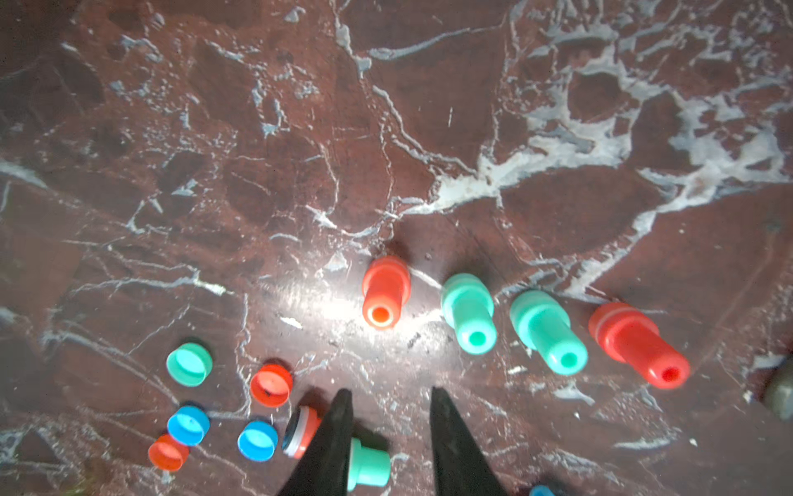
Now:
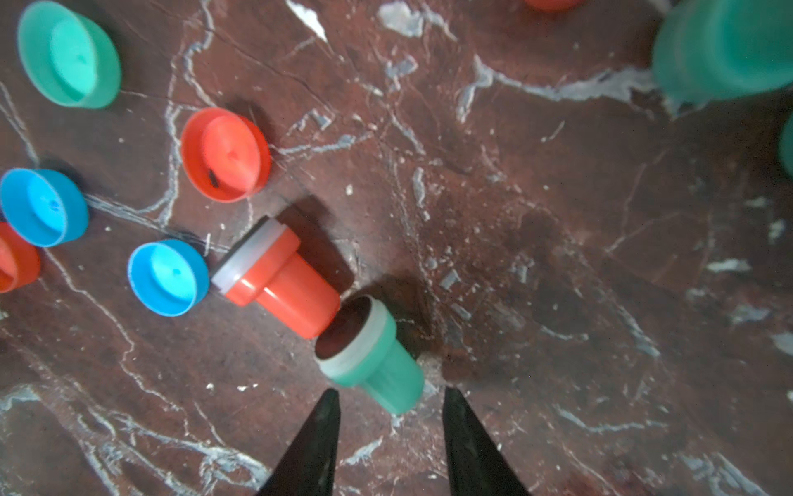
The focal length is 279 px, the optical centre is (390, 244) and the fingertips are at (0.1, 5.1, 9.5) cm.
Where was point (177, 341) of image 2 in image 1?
[268, 466]
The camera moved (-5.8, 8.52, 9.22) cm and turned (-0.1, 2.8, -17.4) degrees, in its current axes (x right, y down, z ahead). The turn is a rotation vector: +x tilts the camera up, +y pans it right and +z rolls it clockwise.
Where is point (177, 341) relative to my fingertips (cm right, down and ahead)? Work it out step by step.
Same point in image 1: (268, 466)
Lens distortion: small, but non-square pixels can throw off triangulation
Depth ≈ 11.8 cm
Right of the camera ≈ -9.0 cm
Down from the camera ≈ 3.8 cm
From the fingertips = (right, down, depth) − fingertips = (-9.0, 3.8, 11.8) − (0.1, 5.1, 9.5) = (-9.1, -1.3, 2.3) cm
If I closed now, would that point be between the fingertips? no
